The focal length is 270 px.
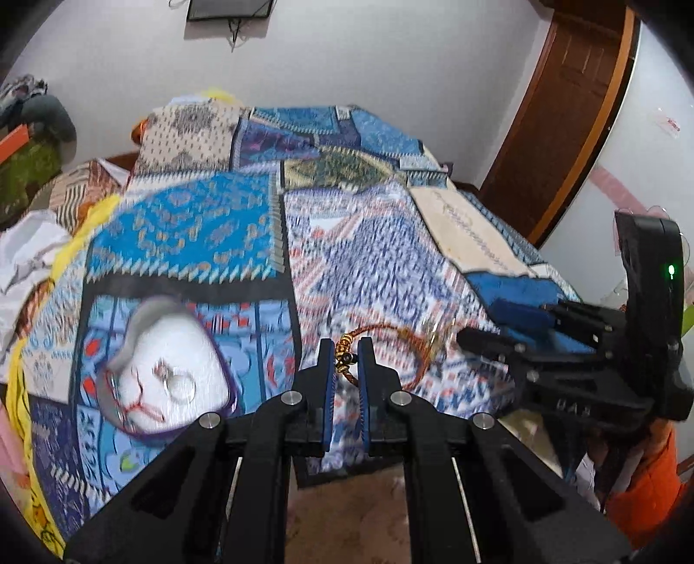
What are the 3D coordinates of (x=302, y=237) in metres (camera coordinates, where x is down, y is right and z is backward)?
(-0.044, -0.048, -0.279)

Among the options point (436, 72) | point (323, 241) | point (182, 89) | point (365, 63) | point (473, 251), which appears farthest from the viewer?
point (436, 72)

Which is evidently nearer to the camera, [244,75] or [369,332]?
[369,332]

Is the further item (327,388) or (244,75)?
(244,75)

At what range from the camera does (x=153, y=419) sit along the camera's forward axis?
4.33 inches

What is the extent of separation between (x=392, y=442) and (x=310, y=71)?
1.516 m

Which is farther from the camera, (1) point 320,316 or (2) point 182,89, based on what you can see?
(2) point 182,89

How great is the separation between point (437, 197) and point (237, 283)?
1.092 ft

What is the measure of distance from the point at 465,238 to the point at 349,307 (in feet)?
0.742

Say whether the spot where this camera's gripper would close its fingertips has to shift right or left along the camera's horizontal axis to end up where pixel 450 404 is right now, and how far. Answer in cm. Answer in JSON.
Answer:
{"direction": "right", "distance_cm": 6.0}

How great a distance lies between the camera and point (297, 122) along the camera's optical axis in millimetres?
645

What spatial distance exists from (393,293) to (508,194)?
2.072m

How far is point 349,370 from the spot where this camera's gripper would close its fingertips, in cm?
1.8

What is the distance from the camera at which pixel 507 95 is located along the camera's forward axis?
4.629ft

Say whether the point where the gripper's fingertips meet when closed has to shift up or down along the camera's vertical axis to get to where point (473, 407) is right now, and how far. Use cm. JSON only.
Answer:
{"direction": "down", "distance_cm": 4.1}

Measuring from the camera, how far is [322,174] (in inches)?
16.71

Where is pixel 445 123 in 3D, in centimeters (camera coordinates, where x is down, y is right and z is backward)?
(-108.6, 67.8, -153.5)

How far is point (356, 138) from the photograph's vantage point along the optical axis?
2.141 ft

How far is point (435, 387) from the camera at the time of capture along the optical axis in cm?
14.6

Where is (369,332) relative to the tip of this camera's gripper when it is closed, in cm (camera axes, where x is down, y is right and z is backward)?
(0.0, 1.4, -4.1)

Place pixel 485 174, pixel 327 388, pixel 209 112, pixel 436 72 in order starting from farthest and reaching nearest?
1. pixel 485 174
2. pixel 436 72
3. pixel 209 112
4. pixel 327 388

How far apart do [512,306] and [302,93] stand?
144.9 centimetres

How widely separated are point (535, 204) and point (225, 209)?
1936 mm

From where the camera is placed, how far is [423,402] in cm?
7.5

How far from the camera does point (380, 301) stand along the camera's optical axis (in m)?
0.189

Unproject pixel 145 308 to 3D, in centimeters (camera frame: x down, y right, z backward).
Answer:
(2.0, -14.2, -14.7)

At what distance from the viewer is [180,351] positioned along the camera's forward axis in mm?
142
